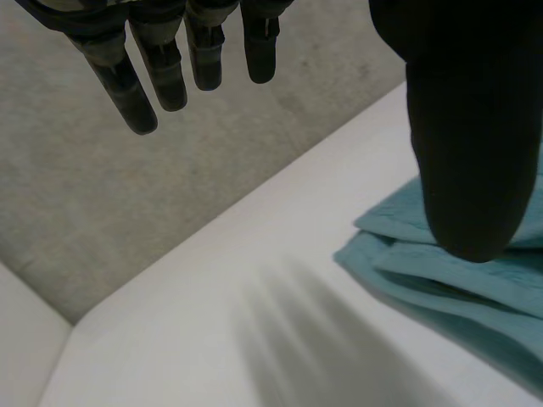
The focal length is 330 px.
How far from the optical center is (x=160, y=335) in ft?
1.50

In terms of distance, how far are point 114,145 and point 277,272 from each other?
15.19 inches

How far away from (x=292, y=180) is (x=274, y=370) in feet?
1.23

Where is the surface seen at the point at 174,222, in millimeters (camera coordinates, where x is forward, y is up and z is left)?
(656, -32, 193)

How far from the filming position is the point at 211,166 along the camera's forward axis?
65.6cm

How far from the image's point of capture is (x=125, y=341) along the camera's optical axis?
0.49m

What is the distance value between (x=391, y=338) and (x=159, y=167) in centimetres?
50.6

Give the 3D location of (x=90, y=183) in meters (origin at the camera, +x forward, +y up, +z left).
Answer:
(0.595, 0.041, 0.327)

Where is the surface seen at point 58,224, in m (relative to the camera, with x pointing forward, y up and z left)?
(0.593, -0.032, 0.383)

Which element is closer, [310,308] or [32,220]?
[310,308]

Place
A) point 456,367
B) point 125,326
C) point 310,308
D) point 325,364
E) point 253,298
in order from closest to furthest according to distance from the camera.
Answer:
point 456,367
point 325,364
point 310,308
point 253,298
point 125,326

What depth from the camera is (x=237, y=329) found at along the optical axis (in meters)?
0.39

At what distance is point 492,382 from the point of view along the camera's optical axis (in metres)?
0.20

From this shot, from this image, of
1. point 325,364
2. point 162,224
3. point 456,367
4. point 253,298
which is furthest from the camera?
point 162,224

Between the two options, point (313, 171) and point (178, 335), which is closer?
point (178, 335)

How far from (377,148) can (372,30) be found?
323 millimetres

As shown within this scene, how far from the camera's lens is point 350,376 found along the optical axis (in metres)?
0.26

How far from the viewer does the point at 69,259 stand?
2.005 feet

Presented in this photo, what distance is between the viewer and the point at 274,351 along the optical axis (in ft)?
1.09

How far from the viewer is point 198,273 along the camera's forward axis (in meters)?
0.54

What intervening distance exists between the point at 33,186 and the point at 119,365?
13.63 inches

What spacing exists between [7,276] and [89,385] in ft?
0.86

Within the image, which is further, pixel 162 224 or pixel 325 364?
pixel 162 224
